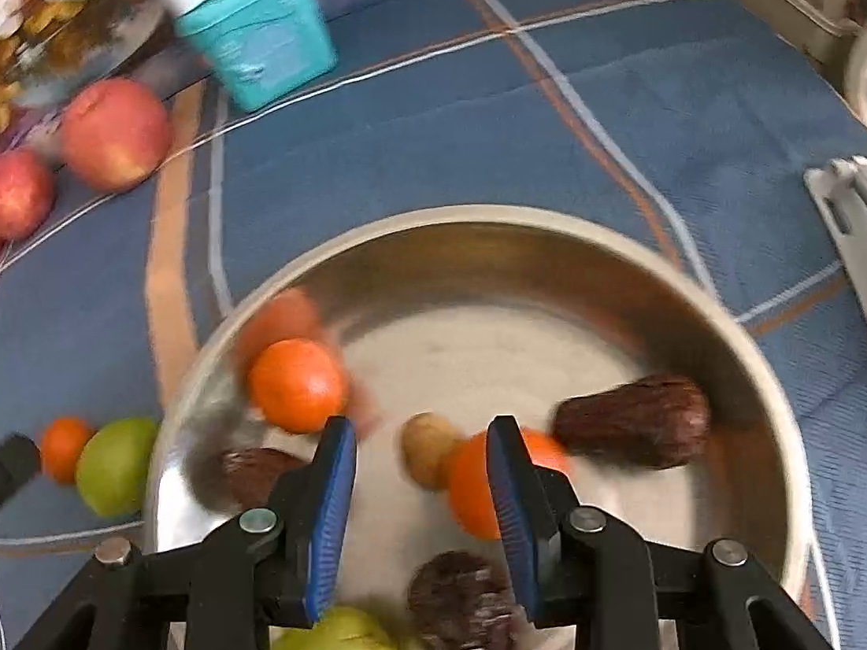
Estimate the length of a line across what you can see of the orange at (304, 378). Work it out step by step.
Physical size ≈ 3.5 cm
Opposite edges: (264, 416), (332, 353)
Size in pixels = √((332 − 264)² + (416 − 353)²) = 93 px
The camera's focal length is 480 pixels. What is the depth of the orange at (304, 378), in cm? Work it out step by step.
Depth = focal length × physical size ÷ size in pixels = 480 × 3.5 ÷ 93 = 18.1 cm
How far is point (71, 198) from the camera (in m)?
0.300
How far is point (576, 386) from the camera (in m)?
0.173
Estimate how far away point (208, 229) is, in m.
0.237
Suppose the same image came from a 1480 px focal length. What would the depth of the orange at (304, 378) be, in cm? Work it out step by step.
Depth = focal length × physical size ÷ size in pixels = 1480 × 3.5 ÷ 93 = 55.7 cm
